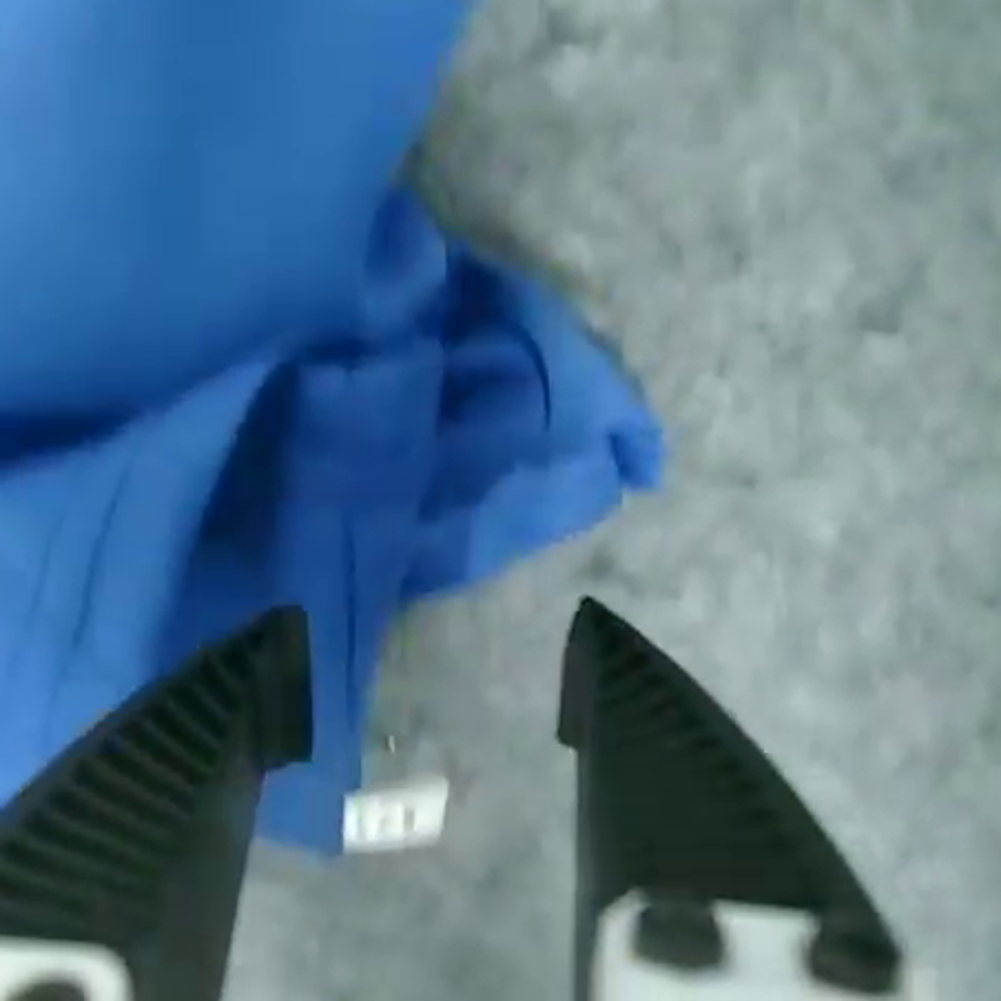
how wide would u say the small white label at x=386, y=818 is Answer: 1.3 cm
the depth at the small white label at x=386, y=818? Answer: 19.6 cm
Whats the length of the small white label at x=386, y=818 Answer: 2.0 cm
